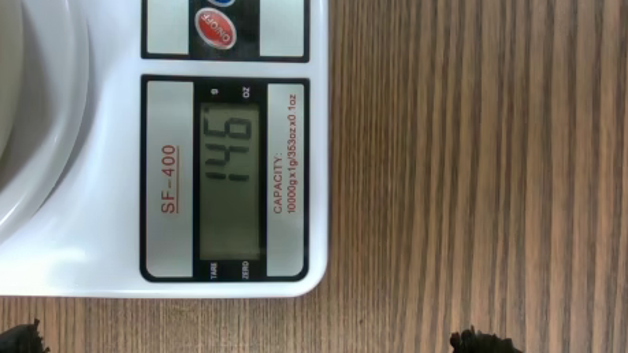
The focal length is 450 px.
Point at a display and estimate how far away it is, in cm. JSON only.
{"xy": [230, 119], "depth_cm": 14.7}
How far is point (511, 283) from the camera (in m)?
0.162
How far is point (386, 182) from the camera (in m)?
0.163
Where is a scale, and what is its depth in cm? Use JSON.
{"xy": [155, 199], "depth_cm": 14.6}
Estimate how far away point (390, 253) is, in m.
0.163
